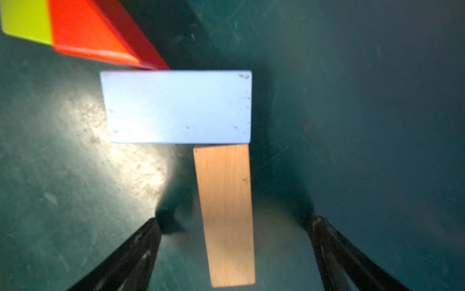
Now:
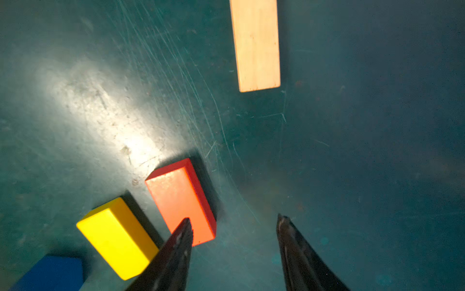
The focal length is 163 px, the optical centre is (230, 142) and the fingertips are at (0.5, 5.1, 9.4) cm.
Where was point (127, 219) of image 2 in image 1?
out of view
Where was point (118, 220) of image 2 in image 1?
out of view
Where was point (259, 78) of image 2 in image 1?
[231, 277]
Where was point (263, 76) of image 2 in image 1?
[236, 275]
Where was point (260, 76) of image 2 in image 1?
[233, 275]
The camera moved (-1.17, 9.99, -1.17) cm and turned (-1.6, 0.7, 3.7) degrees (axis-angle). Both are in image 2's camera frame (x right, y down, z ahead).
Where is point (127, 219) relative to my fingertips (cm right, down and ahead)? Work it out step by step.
In image 1: out of view, so can't triangulate
Depth ≈ 12.8 cm
Right of the camera ≈ -8.2 cm
Down from the camera ≈ 5.7 cm
From the fingertips = (right, down, depth) − fingertips = (-8.2, 5.7, 12.8) − (0.5, 5.1, 9.4) = (-8.7, 0.6, 3.4) cm
Between the fingers? no
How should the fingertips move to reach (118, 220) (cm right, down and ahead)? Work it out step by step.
In image 1: out of view, so can't triangulate
Depth ≈ 12.2 cm
Right of the camera ≈ -8.4 cm
Down from the camera ≈ 5.5 cm
From the fingertips = (right, down, depth) − fingertips = (-8.4, 5.5, 12.2) − (0.5, 5.1, 9.4) = (-8.9, 0.4, 2.8) cm
Between the fingers? no
